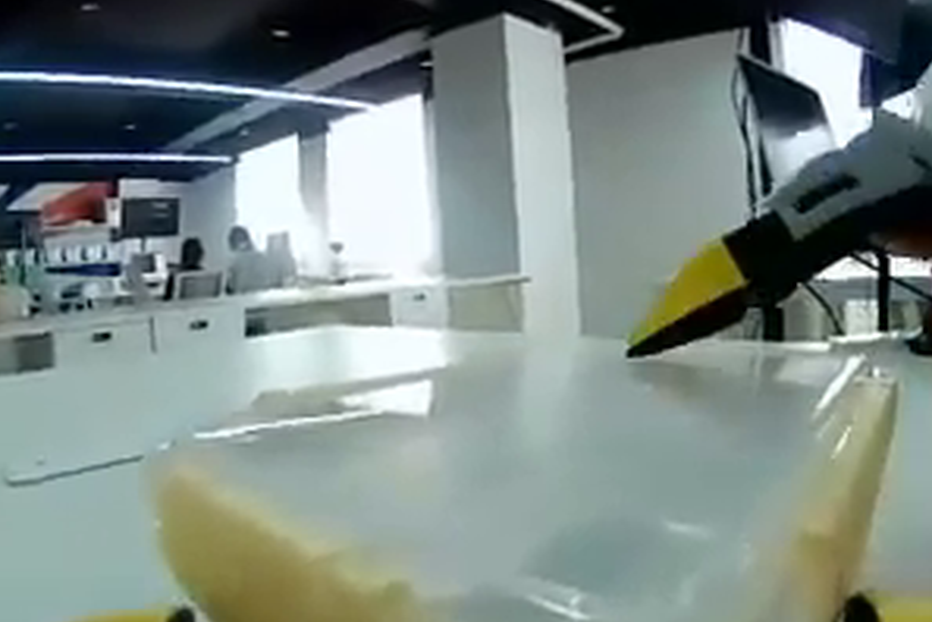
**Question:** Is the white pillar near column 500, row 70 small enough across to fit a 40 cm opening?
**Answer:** no

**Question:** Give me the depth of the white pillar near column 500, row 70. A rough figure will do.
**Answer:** about 435 cm

